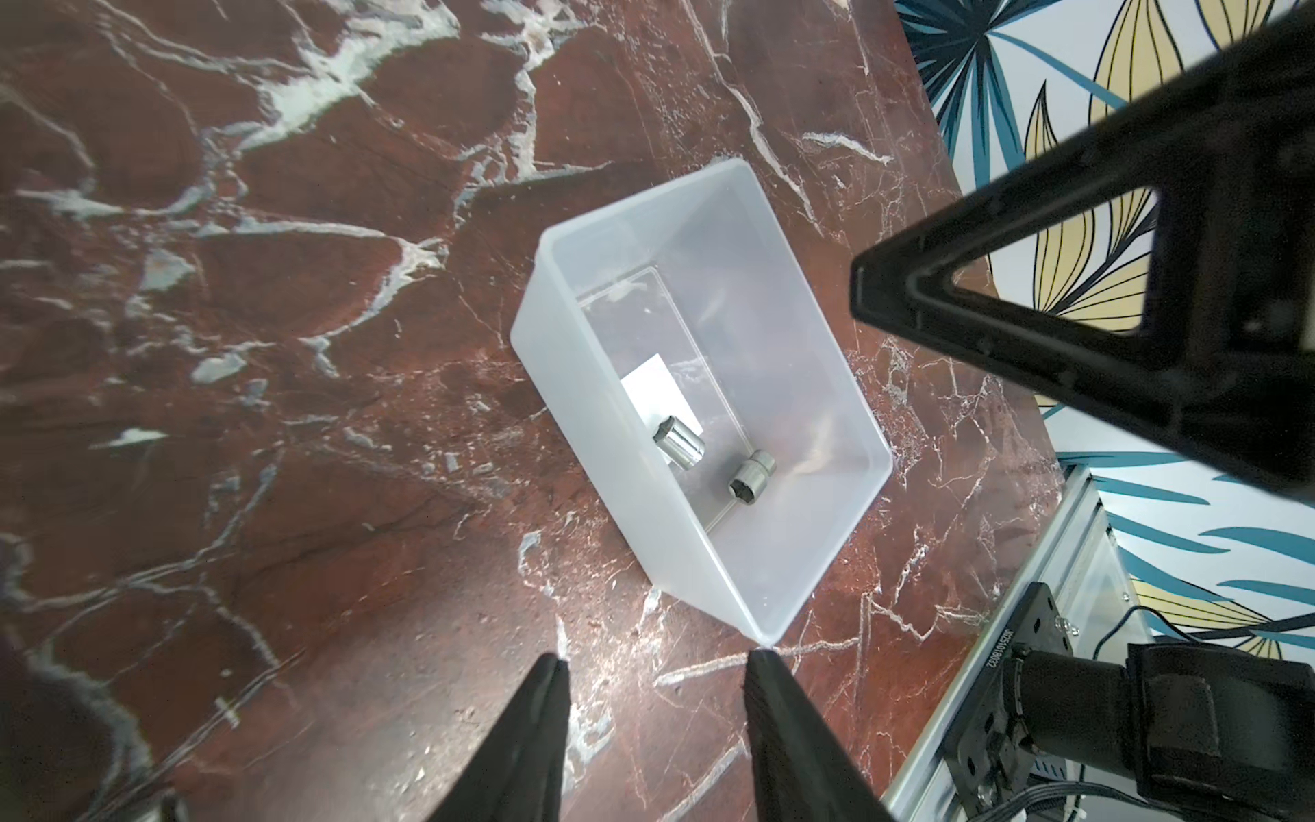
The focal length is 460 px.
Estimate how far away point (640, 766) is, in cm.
19.5
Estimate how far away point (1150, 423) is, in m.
0.08
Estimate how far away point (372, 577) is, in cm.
15.8
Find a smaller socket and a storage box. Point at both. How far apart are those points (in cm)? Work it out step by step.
Smaller socket: pixel (750, 477), depth ≈ 23.4 cm
Storage box: pixel (668, 275), depth ≈ 24.6 cm
Offset across the image ≈ 10.8 cm
Depth offset = 24.6 - 23.4 = 1.2 cm
Distance = √(offset across the image² + depth offset²) = √(10.8² + 1.2²) = 10.9 cm
